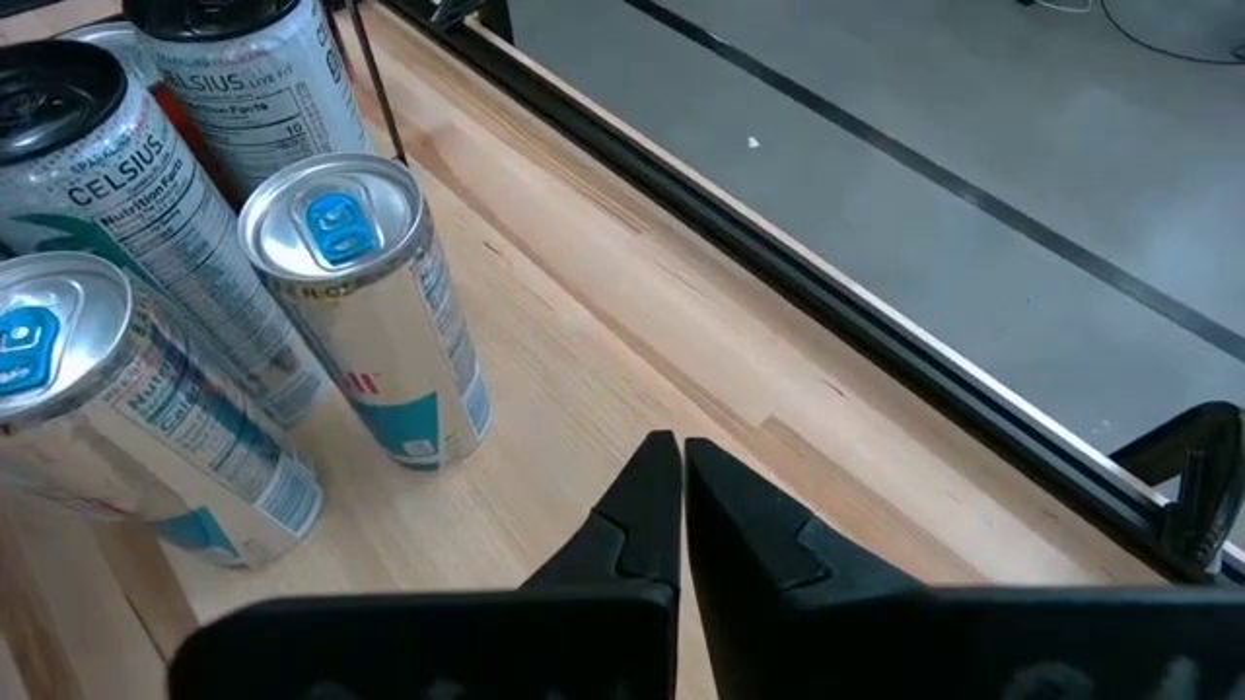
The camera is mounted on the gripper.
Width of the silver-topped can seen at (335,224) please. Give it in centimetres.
5 centimetres
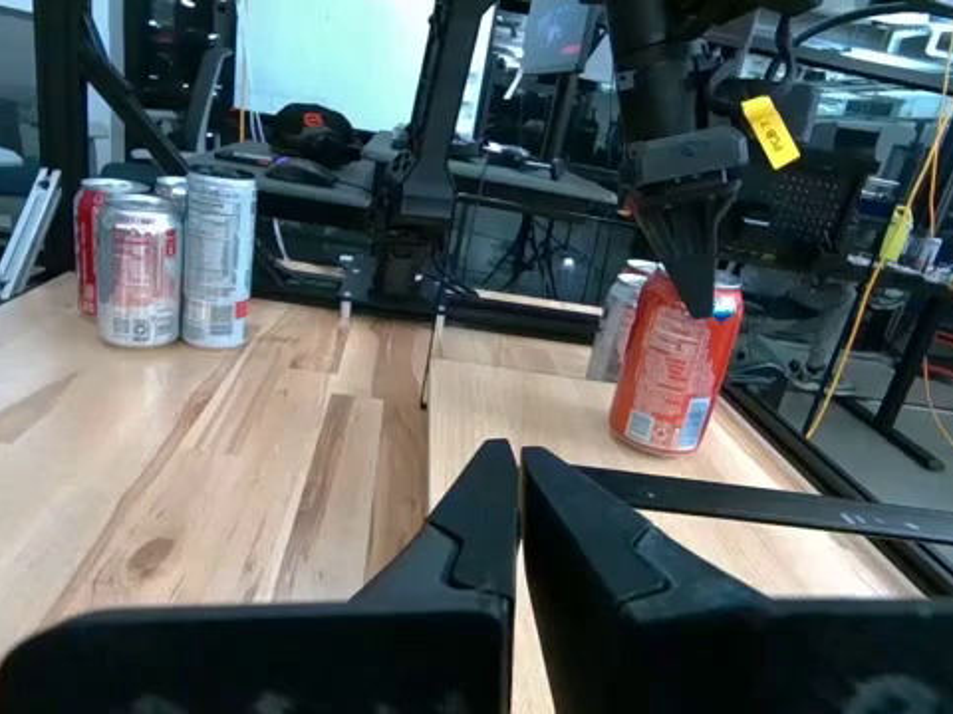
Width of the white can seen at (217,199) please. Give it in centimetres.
5 centimetres
